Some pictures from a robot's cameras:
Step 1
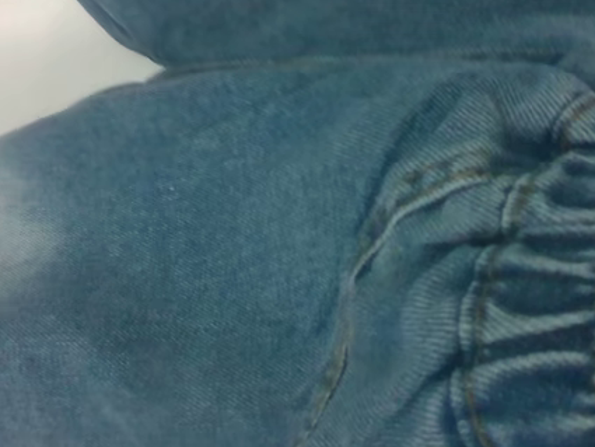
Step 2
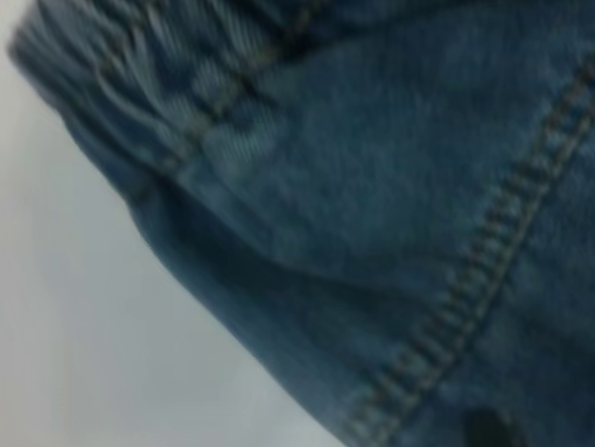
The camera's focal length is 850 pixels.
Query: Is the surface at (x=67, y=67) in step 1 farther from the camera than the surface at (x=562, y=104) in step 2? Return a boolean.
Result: True
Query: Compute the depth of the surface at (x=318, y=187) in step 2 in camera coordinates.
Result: 244mm.
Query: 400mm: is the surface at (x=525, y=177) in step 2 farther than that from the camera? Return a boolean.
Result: False
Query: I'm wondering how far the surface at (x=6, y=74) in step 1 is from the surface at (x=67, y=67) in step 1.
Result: 47mm.
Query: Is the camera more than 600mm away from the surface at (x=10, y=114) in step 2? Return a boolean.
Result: False
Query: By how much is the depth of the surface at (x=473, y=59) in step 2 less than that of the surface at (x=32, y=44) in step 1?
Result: 213mm.
